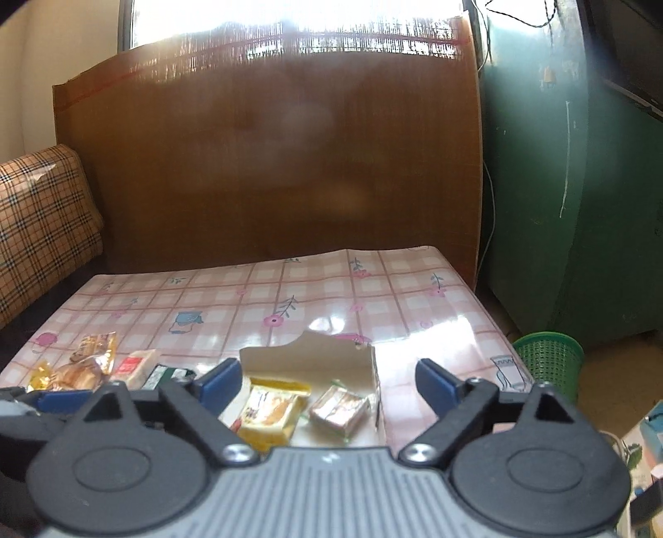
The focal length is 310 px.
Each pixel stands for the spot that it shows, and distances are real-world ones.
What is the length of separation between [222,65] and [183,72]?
5.60 inches

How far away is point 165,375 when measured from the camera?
0.30m

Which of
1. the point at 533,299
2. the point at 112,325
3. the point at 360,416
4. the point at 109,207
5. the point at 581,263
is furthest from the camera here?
the point at 109,207

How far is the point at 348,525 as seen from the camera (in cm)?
3.7

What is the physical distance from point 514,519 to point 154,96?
3.937 ft

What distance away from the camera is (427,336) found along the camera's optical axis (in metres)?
0.37

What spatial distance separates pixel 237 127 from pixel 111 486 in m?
1.01

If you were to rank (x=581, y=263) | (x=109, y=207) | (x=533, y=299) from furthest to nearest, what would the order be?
(x=109, y=207) > (x=533, y=299) > (x=581, y=263)

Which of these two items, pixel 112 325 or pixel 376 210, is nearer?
pixel 112 325

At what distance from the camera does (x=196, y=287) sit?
517mm

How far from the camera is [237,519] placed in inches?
1.44

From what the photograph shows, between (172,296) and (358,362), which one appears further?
(172,296)

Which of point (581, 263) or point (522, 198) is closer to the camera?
point (581, 263)

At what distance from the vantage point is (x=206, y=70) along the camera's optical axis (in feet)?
2.49

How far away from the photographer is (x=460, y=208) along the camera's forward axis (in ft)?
3.05

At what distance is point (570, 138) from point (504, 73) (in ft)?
1.15

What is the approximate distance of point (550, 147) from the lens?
1.776ft

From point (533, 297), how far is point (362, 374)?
65.1cm

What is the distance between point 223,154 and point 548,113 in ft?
3.08

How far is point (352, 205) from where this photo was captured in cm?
95.8

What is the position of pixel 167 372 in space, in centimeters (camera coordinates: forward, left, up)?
(30.9, 18.9, -9.6)

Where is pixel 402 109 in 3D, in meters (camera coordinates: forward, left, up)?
(0.824, -0.219, 0.561)

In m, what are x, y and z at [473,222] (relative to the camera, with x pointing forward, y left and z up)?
(0.938, -0.475, 0.224)
